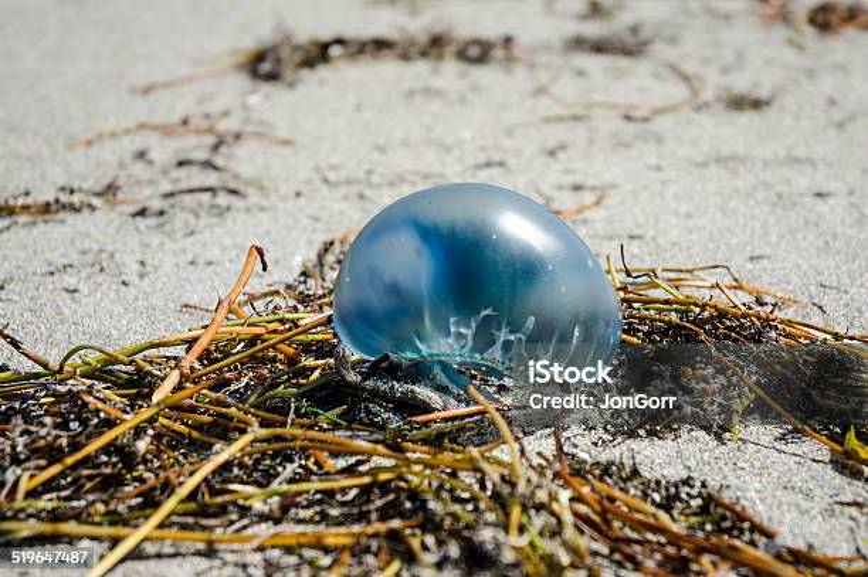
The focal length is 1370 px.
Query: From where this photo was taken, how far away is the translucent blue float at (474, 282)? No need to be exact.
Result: Depth: 19 inches.
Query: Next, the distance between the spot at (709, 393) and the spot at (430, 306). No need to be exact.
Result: The distance is about 5 inches.
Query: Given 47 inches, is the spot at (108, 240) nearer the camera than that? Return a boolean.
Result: true
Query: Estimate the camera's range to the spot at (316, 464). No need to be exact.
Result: It's roughly 20 inches from the lens.
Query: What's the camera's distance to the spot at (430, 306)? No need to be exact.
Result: The camera is 19 inches from the spot at (430, 306).
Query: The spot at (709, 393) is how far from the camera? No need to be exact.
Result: Close to 21 inches.
